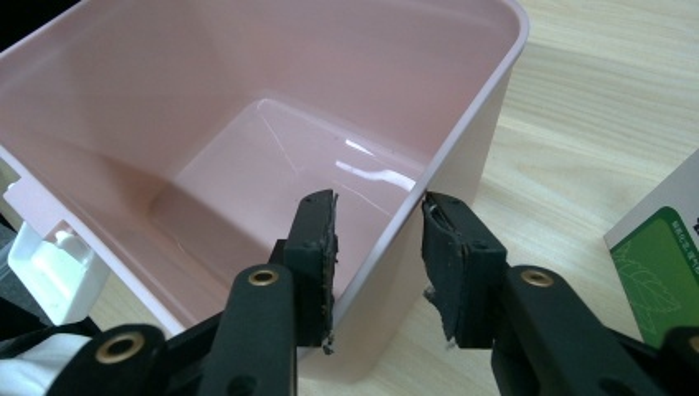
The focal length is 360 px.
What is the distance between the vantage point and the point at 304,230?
79 millimetres

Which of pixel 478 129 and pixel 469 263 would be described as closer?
pixel 469 263

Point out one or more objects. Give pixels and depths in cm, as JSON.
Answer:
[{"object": "box wall", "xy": [480, 108], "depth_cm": 9.8}]

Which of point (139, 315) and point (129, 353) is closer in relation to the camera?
point (129, 353)

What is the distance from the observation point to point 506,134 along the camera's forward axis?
10.06 inches

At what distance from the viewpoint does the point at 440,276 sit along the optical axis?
82 mm

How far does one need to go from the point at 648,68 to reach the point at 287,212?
0.287m

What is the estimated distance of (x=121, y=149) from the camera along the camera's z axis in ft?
0.793

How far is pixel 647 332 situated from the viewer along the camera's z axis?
0.175 metres

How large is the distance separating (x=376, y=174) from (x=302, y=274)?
188mm

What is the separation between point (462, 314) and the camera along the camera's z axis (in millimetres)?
74

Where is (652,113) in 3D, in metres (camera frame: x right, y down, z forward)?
(0.209, -0.058, 0.245)

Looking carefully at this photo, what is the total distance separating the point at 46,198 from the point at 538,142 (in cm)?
26.8

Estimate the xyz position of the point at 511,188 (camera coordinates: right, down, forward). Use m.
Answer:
(0.106, -0.006, 0.233)

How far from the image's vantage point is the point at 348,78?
238 millimetres

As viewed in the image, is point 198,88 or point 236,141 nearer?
point 198,88

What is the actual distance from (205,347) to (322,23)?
0.197m

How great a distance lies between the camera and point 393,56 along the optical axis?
0.643 feet
